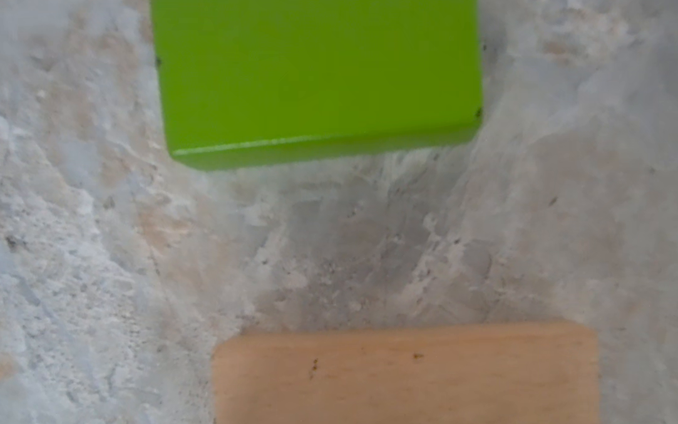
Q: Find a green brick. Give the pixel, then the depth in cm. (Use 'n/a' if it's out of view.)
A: (318, 54), 9 centimetres
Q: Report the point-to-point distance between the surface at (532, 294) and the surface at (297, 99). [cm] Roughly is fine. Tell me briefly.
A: Measured in 3D, the distance from the surface at (532, 294) to the surface at (297, 99) is 6 centimetres.
